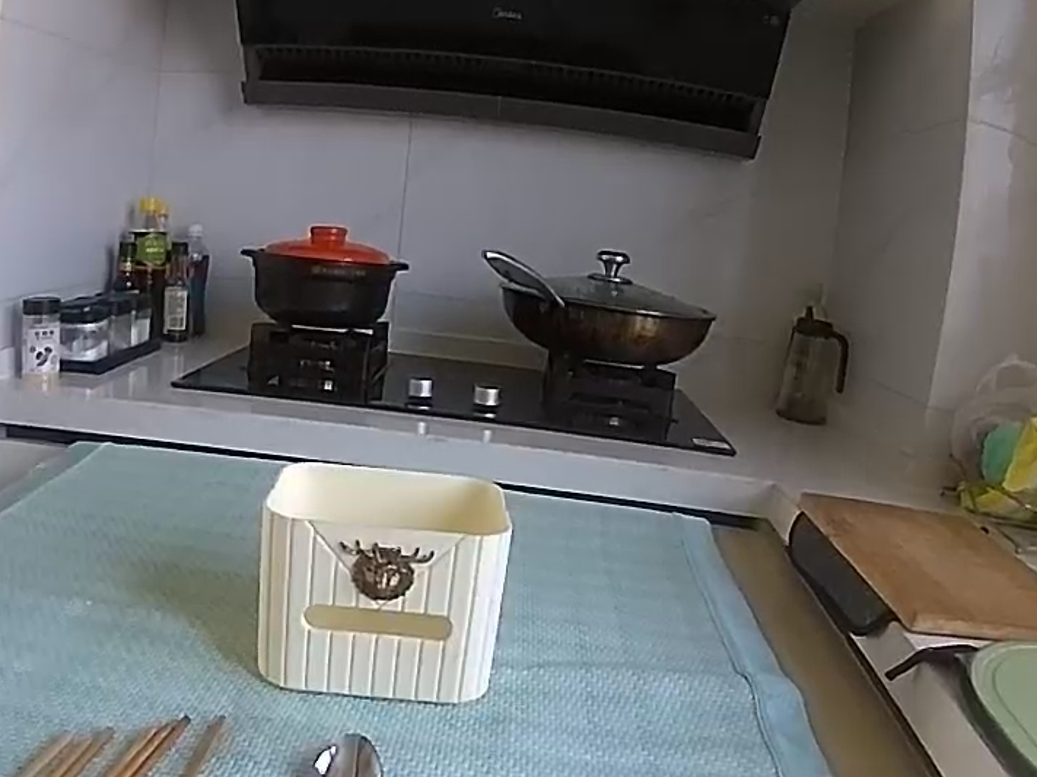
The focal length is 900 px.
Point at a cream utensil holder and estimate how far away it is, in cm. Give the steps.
Position in the image: (384, 570)
Endpoints: (259, 572), (501, 594)
Apparent size = √((501 − 259)² + (594 − 572)²) = 243 px
Physical size ≈ 15.7 cm
Distance from the camera = focal length × physical size ÷ apparent size = 900 × 15.7 ÷ 243 = 58.1 cm
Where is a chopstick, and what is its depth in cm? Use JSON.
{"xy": [213, 735], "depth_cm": 53.4}
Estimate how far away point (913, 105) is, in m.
1.08
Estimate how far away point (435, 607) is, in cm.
57.7
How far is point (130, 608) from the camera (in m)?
0.69
